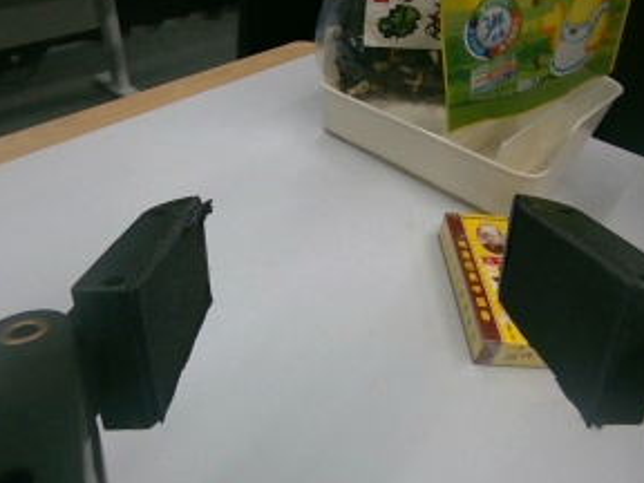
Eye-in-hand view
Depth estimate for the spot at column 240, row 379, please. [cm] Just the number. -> 27.0
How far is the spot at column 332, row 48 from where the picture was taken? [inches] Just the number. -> 17.3
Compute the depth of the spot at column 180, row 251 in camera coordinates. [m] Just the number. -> 0.090
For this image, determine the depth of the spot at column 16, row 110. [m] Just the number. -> 1.726
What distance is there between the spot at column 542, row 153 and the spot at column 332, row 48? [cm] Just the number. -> 20.9
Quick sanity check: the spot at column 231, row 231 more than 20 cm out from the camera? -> Yes
